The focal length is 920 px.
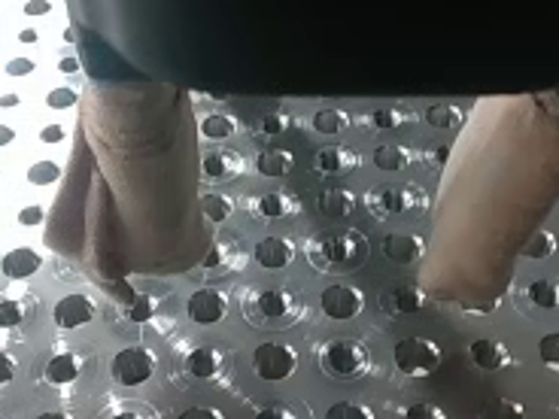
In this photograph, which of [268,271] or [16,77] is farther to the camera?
[16,77]

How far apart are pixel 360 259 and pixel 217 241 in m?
0.03

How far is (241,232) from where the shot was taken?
21.0cm

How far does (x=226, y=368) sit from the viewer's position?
7.31 inches

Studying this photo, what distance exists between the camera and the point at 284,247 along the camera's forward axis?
0.21 metres

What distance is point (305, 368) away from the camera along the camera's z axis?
18.5 cm

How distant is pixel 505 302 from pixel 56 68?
0.14 meters

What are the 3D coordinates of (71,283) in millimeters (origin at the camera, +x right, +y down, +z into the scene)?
(-46, 16, 202)

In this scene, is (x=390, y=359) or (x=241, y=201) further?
(x=241, y=201)

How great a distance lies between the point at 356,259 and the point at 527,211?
0.207ft

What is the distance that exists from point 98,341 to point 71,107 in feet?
0.25

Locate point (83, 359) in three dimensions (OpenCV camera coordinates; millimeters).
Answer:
(-40, 31, 189)

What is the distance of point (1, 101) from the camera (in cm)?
24.7

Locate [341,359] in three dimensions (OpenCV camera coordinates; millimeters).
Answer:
(12, 30, 186)

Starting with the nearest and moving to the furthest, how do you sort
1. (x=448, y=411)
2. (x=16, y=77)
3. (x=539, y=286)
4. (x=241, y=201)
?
(x=448, y=411) < (x=539, y=286) < (x=241, y=201) < (x=16, y=77)

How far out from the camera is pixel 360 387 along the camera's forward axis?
181 mm

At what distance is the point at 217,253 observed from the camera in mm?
206

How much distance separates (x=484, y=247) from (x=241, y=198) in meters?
0.08

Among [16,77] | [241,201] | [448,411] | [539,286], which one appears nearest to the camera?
[448,411]

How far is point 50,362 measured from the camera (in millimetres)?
189

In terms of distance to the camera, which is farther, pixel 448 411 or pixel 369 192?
pixel 369 192

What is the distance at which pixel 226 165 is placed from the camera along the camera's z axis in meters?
0.23
